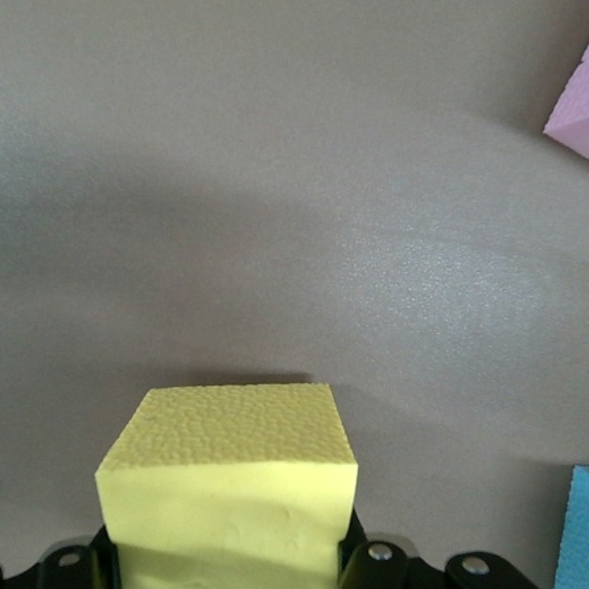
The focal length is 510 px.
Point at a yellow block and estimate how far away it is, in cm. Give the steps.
Pixel: (229, 481)
Edges: (102, 509), (351, 509)
Apparent span = 351 − 102 = 249 px
True span ≈ 5.8 cm
Depth = focal length × true span / apparent span = 510 × 5.8 / 249 = 11.9 cm
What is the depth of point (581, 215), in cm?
17.9
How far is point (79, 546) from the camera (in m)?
0.12
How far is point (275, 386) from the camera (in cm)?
17.0
